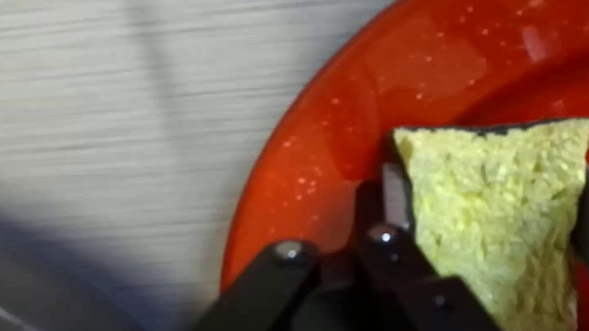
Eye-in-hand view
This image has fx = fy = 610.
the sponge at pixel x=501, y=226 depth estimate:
15.3 centimeters
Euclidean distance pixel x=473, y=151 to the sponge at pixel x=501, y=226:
2.1 centimeters
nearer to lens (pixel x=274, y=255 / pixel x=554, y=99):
pixel x=274, y=255
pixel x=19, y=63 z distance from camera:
19.2 centimeters
